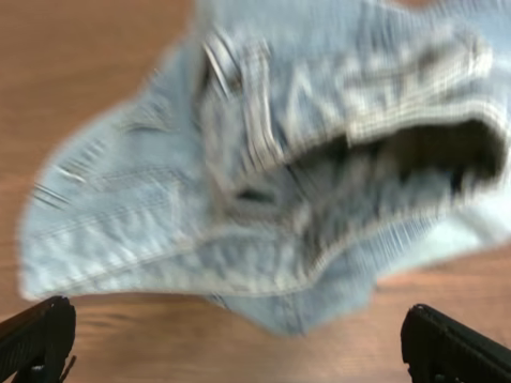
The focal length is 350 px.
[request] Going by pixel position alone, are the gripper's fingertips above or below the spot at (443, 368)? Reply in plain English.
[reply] In the camera image, the gripper's fingertips are above the spot at (443, 368).
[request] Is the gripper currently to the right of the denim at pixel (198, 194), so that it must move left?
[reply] Yes
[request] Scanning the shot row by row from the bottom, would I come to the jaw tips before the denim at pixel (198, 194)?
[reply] Yes.
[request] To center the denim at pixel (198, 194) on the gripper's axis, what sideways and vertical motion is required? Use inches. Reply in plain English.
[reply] Move 1.3 inches left and 2.0 inches down.
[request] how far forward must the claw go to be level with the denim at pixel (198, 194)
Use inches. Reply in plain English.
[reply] The denim at pixel (198, 194) is 7.0 inches ahead.
